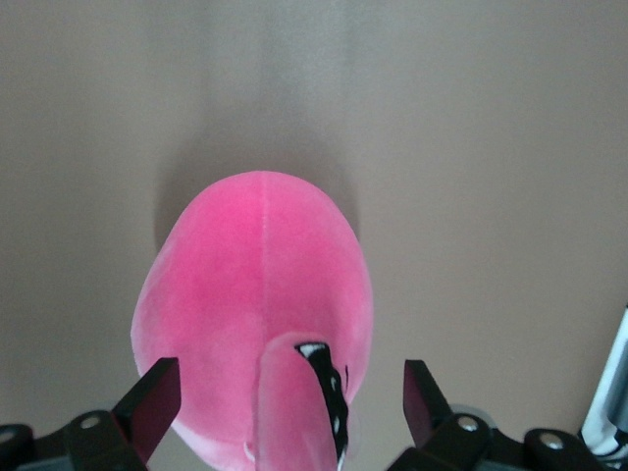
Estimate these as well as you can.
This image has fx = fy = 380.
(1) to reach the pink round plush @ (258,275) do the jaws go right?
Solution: No
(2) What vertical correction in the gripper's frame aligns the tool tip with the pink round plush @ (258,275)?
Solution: Up 0.045 m
